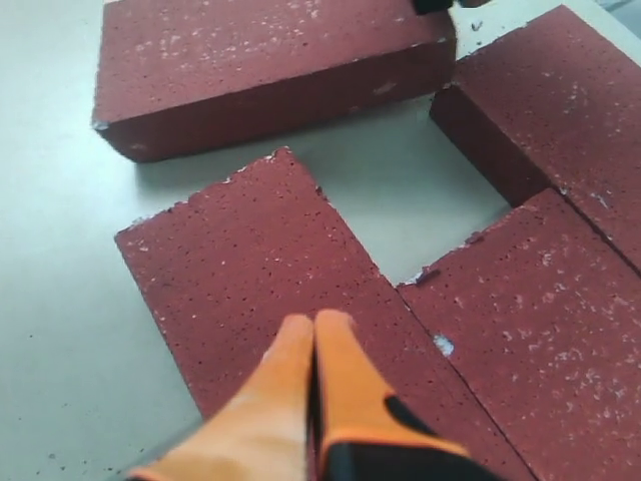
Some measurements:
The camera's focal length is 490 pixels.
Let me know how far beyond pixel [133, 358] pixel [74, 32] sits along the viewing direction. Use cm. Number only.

11.9

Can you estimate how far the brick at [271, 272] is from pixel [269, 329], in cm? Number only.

3.2

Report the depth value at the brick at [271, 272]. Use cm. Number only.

27.9

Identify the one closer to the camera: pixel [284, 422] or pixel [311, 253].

pixel [284, 422]

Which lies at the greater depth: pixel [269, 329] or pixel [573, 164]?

pixel [573, 164]

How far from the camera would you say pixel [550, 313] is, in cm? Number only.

26.9

